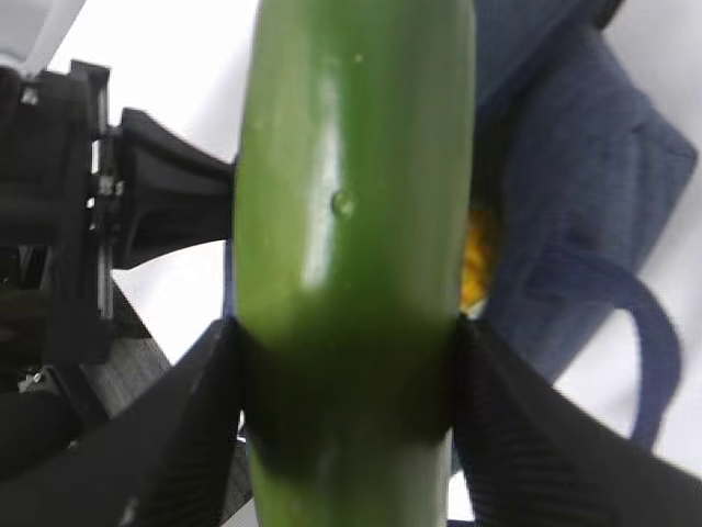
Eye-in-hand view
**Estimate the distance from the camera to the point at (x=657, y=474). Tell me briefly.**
6.4 cm.

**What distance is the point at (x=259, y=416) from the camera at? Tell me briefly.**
11.1 cm from the camera.

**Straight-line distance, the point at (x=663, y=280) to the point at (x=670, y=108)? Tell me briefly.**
Just about 9.7 cm.

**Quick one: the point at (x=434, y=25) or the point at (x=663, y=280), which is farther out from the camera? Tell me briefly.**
It would be the point at (x=663, y=280).

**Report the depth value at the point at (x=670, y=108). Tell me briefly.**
The camera is 30.5 cm from the point at (x=670, y=108).

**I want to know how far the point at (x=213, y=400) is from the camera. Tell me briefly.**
Its depth is about 9.2 cm.

